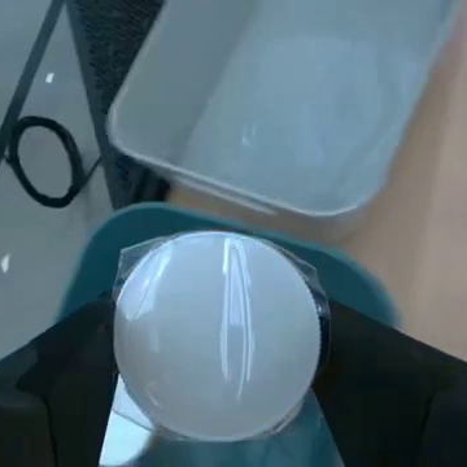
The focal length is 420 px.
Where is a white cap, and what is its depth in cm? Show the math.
Position in the image: (217, 319)
Opposite edges: (217, 232), (217, 440)
Size in pixels = 440 - 232 = 208 px
Actual size ≈ 4.4 cm
Depth = focal length · actual size / size in pixels = 420 · 4.4 / 208 = 8.9 cm
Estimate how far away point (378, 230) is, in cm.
23.5
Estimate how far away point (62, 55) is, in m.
1.553
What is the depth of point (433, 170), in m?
0.233
